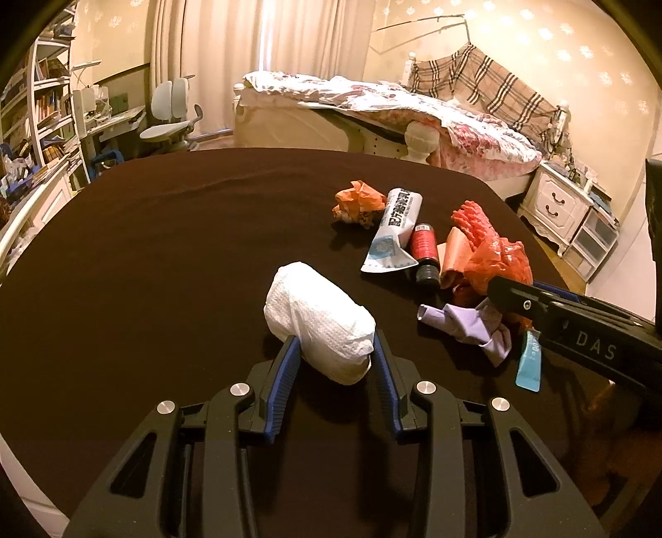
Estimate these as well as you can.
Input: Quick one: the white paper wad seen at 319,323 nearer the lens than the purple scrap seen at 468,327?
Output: yep
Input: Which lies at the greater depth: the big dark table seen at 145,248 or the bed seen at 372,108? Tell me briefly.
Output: Probably the bed.
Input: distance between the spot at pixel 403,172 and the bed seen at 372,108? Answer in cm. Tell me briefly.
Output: Roughly 40.6 centimeters.
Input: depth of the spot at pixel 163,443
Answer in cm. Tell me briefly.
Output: 4.5 centimeters from the camera.
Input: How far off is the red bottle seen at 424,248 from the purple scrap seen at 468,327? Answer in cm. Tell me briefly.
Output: Roughly 7.6 centimeters in a straight line.
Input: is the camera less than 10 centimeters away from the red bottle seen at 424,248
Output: nope
